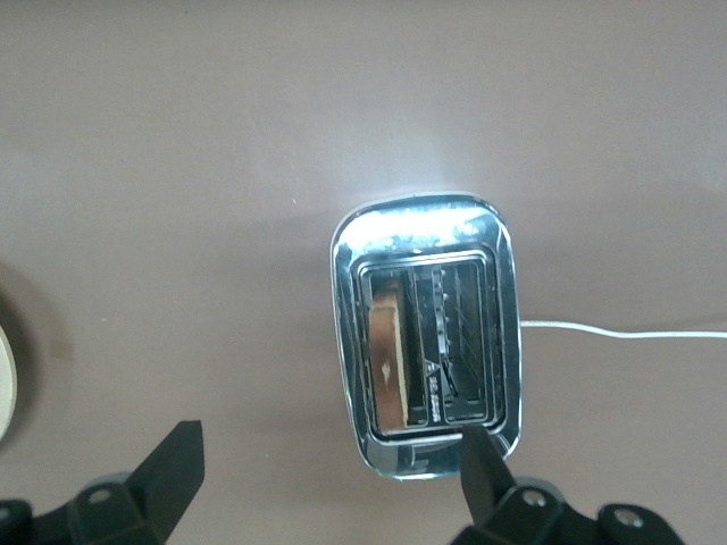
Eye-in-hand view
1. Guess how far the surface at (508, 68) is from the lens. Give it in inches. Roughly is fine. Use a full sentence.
The range from the camera to the surface at (508, 68) is 20 inches.
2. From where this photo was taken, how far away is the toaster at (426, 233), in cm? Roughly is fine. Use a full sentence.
In camera coordinates, the toaster at (426, 233) has a depth of 36 centimetres.
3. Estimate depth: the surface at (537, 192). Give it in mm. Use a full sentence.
The surface at (537, 192) appears at a camera distance of 530 millimetres.
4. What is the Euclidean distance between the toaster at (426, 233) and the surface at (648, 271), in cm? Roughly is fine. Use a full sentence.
A string stretched from the toaster at (426, 233) to the surface at (648, 271) would measure 35 centimetres.
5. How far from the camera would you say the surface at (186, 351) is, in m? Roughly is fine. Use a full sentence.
The surface at (186, 351) sits 0.57 metres from the camera.
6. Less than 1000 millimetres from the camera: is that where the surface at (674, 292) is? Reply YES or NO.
YES
